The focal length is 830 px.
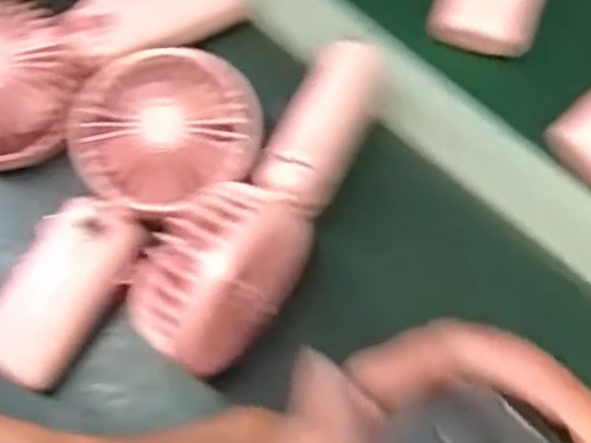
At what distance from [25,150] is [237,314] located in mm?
157

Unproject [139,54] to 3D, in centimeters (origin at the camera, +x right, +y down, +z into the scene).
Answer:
(-8.2, -8.8, 43.4)

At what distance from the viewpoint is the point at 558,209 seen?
44.8 centimetres

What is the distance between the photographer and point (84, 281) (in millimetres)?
416

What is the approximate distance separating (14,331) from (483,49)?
0.976 ft

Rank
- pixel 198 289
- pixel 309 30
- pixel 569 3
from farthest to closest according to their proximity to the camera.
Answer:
pixel 569 3 > pixel 309 30 > pixel 198 289

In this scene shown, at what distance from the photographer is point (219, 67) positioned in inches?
16.84

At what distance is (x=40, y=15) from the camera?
445 mm

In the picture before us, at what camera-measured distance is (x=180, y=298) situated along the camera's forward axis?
1.167 ft

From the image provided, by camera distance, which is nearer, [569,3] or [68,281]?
[68,281]

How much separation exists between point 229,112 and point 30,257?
0.124m

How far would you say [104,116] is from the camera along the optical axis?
0.424 metres

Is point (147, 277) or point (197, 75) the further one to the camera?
point (197, 75)

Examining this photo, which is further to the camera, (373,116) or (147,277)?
(373,116)

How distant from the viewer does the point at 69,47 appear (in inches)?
17.25

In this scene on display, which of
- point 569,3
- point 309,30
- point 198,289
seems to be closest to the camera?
point 198,289

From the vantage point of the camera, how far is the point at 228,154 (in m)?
0.419

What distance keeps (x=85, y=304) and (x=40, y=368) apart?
0.039 m

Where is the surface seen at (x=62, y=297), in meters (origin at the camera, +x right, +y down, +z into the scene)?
(-0.117, 0.038, 0.415)

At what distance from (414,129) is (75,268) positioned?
19.0 centimetres

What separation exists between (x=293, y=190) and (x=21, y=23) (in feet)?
0.592

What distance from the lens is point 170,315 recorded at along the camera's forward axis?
1.179 feet

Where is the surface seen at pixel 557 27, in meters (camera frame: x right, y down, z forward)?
(0.246, -0.183, 0.794)
